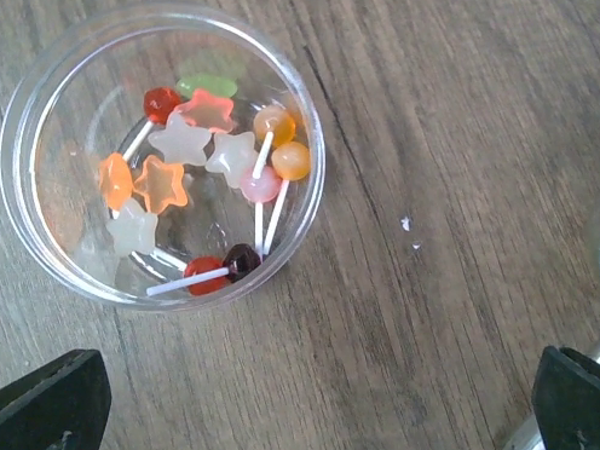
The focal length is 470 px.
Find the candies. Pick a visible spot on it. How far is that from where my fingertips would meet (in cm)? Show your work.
Where the fingertips would meet: at (321, 377), depth ≈ 9.5 cm
Candies: at (189, 159), depth ≈ 17.2 cm
Forward = object depth - fingertip depth = 17.2 - 9.5 = 7.7 cm
Right of the fingertips ≈ -4.7 cm
Down from the fingertips ≈ -5.2 cm
Total distance = √(forward² + right² + down²) = √(7.7² + (-4.7)² + (-5.2)²) = 10.4 cm
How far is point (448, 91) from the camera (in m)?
0.189
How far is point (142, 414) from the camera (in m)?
0.170
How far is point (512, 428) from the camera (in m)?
0.172
